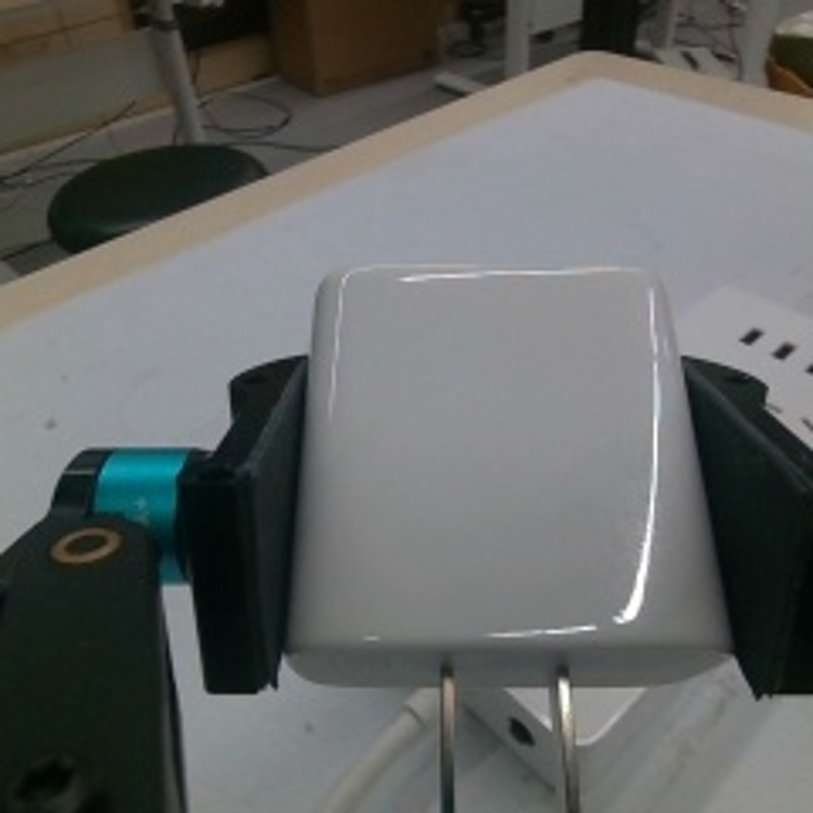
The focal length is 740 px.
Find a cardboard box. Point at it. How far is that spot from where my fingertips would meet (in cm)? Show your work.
Where the fingertips would meet: pixel (486, 455), depth ~ 11.4 cm
Cardboard box: pixel (350, 42), depth ~ 246.4 cm
Ahead = object depth - fingertip depth = 246.4 - 11.4 = 235.0 cm
Right of the fingertips ~ -25.7 cm
Down from the fingertips ~ -123.4 cm
Total distance = sqrt(ahead**2 + right**2 + down**2) = sqrt(235.0**2 + (-25.7)**2 + (-123.4)**2) = 266.7 cm
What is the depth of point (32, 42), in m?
1.966
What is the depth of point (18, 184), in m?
2.055
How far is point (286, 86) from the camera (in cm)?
257.9
